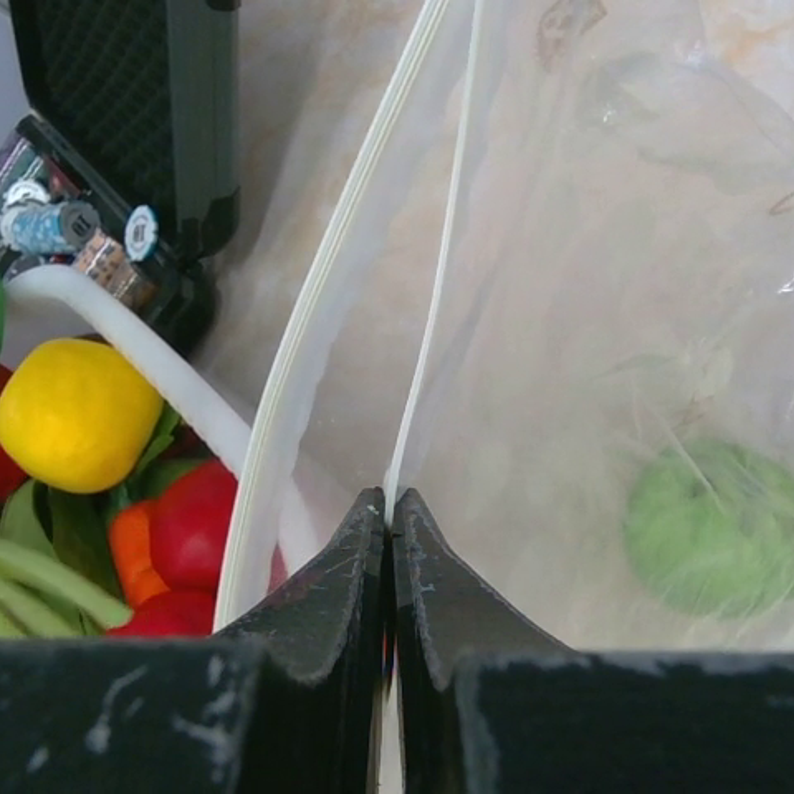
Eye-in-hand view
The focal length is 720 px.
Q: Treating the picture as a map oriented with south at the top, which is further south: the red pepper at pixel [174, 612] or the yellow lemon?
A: The yellow lemon.
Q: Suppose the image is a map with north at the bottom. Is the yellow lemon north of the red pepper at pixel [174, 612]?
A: No.
